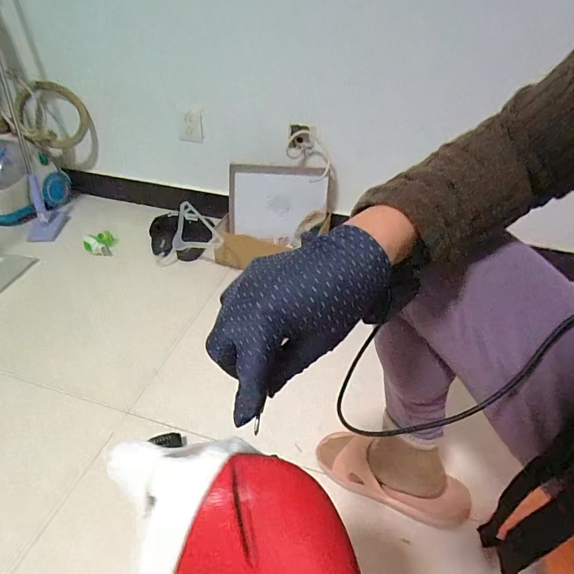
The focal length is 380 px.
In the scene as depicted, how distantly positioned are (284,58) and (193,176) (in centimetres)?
65.7

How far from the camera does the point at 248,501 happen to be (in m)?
0.187

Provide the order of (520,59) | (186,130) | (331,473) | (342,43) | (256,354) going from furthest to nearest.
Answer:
(186,130)
(342,43)
(520,59)
(331,473)
(256,354)

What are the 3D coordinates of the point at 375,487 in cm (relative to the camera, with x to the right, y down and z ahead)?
(14.9, 34.0, 64.6)

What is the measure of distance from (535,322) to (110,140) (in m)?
1.593

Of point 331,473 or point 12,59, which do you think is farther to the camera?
point 12,59

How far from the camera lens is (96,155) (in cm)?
152.6

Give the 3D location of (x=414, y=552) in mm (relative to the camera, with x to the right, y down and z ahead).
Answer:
(213, 443, 638)

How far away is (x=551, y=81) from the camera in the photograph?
11.36 inches

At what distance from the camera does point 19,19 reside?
51.16 inches

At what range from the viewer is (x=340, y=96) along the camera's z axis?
1.192 m

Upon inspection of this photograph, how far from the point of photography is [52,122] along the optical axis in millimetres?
1400

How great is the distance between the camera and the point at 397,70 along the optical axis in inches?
34.36

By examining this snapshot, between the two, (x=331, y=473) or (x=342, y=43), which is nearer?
(x=331, y=473)

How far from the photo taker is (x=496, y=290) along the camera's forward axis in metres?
0.358

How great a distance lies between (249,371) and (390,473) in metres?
0.503

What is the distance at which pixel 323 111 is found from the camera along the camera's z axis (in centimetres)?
124.4

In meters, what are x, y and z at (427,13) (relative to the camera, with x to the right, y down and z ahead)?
(0.234, -0.454, 0.635)

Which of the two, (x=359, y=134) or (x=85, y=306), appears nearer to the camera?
(x=85, y=306)

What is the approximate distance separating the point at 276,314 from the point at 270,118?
1.260 meters

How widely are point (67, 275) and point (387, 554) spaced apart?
1.123 meters

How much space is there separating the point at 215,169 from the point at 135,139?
32.2cm

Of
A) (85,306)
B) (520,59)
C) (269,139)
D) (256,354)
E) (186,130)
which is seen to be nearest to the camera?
(256,354)
